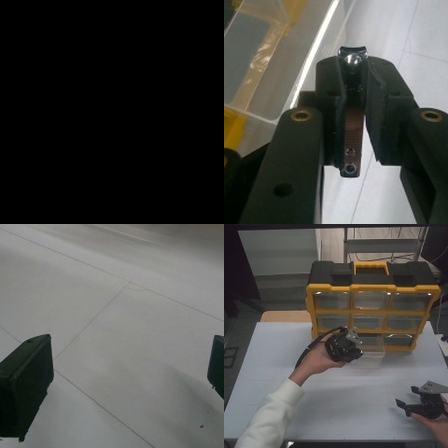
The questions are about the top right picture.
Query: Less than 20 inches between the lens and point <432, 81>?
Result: yep
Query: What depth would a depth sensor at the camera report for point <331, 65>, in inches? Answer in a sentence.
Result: Its depth is about 4.2 inches.
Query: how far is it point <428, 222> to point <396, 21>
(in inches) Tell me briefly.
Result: About 10.0 inches.
